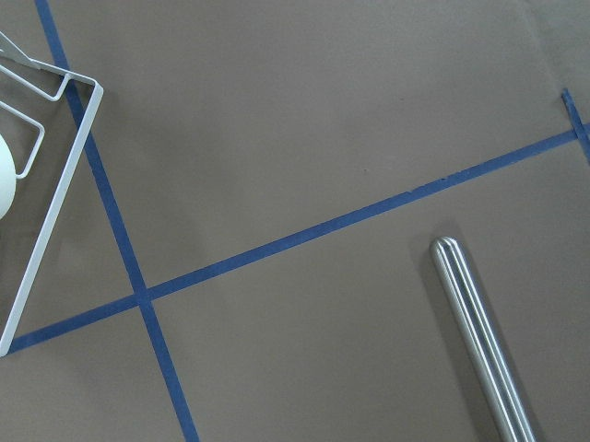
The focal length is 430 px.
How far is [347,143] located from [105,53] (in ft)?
0.703

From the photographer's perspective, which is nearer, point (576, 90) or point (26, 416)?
point (26, 416)

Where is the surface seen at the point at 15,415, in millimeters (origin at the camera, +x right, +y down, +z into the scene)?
(-212, 146, 322)

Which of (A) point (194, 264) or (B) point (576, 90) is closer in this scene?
(A) point (194, 264)

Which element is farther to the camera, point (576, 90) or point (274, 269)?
point (576, 90)

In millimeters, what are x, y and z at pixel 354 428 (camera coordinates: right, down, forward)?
(47, 163, 339)

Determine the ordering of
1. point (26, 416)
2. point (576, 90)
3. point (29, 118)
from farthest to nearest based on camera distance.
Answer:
point (576, 90) → point (29, 118) → point (26, 416)

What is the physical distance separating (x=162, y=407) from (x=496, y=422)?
26.6 cm

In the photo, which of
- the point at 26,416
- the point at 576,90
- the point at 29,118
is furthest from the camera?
the point at 576,90

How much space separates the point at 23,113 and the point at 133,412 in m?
0.253

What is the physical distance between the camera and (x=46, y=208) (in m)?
0.339

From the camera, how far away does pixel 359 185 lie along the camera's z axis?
0.360m

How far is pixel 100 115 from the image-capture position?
0.350 meters

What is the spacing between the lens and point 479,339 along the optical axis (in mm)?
348

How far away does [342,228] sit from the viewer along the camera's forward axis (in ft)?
1.165

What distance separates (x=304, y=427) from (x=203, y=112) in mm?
267

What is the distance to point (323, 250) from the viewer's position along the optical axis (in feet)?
1.155

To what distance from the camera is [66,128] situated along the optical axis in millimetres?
346

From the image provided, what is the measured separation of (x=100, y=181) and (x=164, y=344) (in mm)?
140

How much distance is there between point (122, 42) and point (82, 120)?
7.3 cm

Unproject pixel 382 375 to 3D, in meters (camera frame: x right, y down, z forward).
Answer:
(0.070, 0.122, 0.345)

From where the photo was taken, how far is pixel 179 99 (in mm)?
356

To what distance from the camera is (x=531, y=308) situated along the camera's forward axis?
0.360 meters
